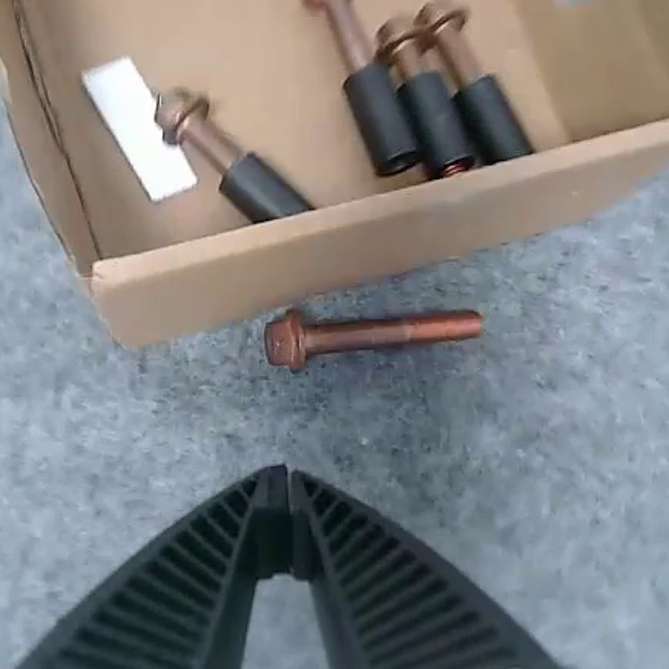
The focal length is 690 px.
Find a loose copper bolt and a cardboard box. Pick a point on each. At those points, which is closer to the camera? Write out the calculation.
Loose copper bolt: at (372, 332), depth ≈ 22.9 cm
Cardboard box: at (379, 247), depth ≈ 20.2 cm
Comparison: 20.2 < 22.9
Answer: cardboard box
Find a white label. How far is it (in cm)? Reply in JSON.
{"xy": [137, 108], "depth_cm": 23.7}
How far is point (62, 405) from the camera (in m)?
0.215
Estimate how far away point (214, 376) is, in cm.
22.6
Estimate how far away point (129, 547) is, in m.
0.212
